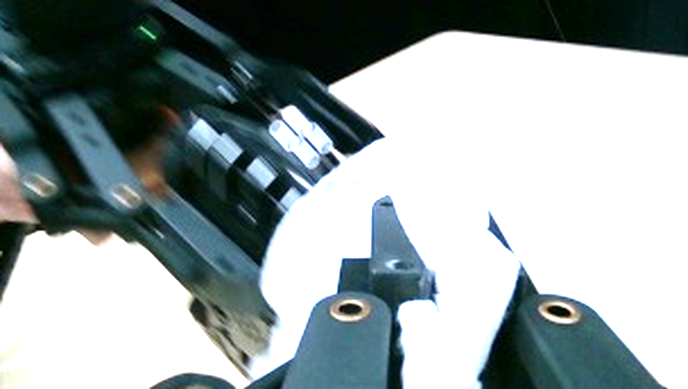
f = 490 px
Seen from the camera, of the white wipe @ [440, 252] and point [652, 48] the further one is point [652, 48].
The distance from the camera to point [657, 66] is 17.5 inches.
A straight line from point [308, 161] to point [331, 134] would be 1.3 inches long.
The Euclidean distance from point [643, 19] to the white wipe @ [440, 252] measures 64.1 inches.
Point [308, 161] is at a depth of 6.1 inches.
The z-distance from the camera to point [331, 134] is 7.3 inches.
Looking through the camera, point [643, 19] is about 53.8 inches away.
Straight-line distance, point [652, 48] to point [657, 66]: 46.5 inches.
